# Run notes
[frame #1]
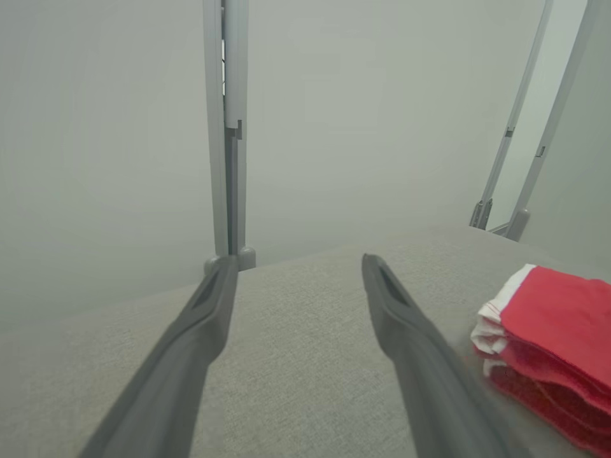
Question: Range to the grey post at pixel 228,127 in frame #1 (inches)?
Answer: 22 in

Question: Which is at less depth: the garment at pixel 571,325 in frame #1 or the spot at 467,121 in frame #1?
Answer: The garment at pixel 571,325 in frame #1

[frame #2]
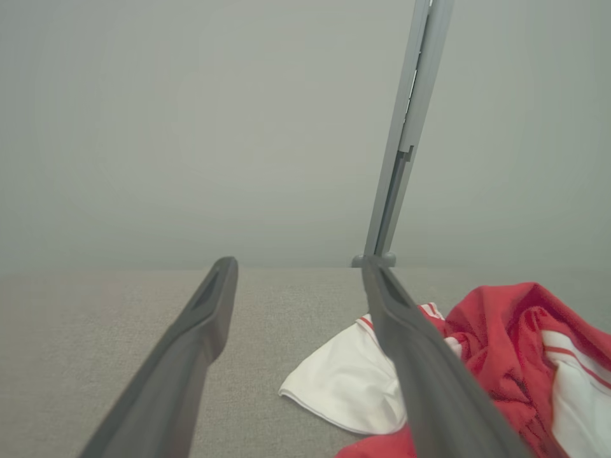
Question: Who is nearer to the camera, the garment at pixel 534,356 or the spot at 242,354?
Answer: The garment at pixel 534,356

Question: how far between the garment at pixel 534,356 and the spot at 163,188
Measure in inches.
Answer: 24 in

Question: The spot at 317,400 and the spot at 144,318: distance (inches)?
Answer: 8 in

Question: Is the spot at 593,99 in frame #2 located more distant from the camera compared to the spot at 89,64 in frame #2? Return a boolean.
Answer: True

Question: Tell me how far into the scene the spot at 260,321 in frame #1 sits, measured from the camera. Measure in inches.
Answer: 11 in

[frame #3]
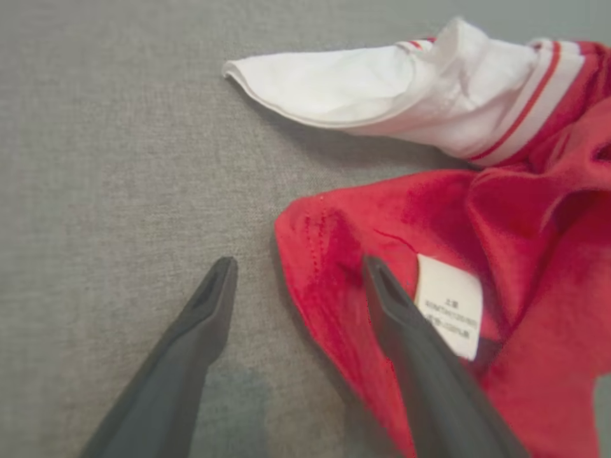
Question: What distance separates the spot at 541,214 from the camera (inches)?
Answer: 4 in

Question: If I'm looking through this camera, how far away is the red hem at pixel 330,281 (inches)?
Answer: 4 in

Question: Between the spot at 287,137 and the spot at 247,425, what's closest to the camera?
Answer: The spot at 247,425

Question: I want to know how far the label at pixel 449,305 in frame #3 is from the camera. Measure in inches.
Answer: 4 in

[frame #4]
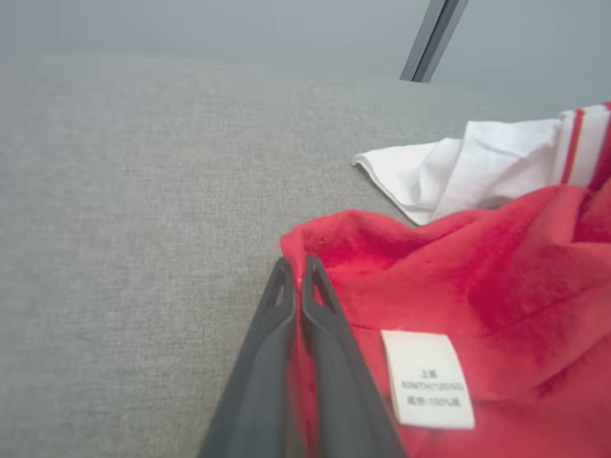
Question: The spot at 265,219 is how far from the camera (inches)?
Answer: 6 in

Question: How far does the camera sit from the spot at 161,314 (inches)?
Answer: 5 in

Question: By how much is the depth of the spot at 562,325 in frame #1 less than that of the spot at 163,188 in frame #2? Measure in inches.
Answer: 16 in

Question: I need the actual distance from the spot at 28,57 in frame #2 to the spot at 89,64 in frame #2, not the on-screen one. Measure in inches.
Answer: 4 in

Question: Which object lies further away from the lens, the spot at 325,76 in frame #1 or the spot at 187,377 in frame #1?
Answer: The spot at 325,76 in frame #1

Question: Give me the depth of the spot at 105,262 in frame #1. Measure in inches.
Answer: 20 in

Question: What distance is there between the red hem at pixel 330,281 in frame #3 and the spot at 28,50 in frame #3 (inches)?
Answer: 6 in

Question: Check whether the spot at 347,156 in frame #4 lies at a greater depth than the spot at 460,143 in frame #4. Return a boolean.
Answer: True

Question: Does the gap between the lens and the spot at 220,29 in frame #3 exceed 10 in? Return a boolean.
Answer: False

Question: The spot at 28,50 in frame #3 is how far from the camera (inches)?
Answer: 5 in

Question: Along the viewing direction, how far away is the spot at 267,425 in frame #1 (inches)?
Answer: 7 in

